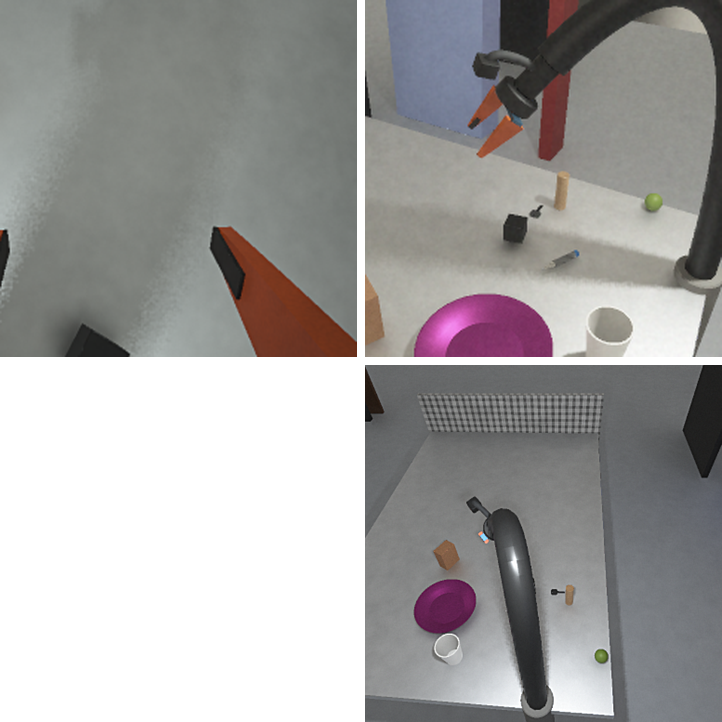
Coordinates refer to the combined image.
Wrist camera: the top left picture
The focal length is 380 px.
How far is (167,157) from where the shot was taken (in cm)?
42.7

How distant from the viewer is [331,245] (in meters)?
0.493

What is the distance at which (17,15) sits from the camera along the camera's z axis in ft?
1.255

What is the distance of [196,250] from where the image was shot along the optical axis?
41.8cm

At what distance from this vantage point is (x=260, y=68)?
510 mm

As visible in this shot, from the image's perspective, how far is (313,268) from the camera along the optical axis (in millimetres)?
476

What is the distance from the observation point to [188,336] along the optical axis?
1.295ft

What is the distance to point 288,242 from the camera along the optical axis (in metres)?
0.470

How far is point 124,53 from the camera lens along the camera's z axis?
0.432 m
